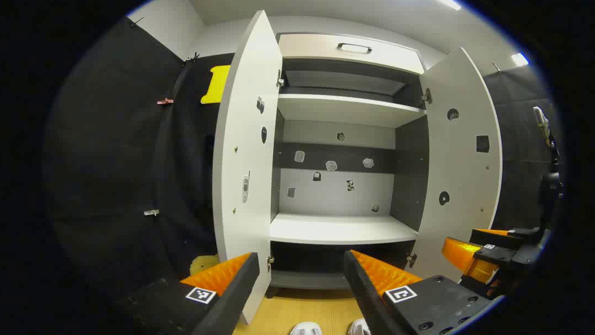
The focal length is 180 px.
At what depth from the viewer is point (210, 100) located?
0.826m

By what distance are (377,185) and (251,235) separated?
23.48 inches

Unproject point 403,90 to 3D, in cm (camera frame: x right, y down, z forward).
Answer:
(42.8, -35.7, 55.3)

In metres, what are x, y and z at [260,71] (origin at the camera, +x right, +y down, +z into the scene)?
(-0.072, -0.210, 0.287)

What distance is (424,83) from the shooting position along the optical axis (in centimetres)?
39.0

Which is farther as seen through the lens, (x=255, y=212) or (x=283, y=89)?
(x=283, y=89)

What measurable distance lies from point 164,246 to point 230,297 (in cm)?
107.7

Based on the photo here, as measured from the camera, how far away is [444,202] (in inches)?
12.54

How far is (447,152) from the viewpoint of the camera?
1.072 ft

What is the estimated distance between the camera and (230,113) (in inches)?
8.30

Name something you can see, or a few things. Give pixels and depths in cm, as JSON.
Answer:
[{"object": "handle", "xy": [353, 47], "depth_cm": 42.0}, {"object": "cabinet", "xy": [341, 229], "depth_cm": 51.8}]

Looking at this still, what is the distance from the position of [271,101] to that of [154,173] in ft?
2.711

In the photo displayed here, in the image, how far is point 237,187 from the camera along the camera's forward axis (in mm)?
252

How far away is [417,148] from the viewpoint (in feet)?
1.628

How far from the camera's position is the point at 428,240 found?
345 mm

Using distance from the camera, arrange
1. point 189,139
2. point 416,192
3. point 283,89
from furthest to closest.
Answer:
point 189,139
point 283,89
point 416,192

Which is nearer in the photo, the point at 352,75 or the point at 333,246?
the point at 352,75

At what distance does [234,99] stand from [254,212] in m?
0.236
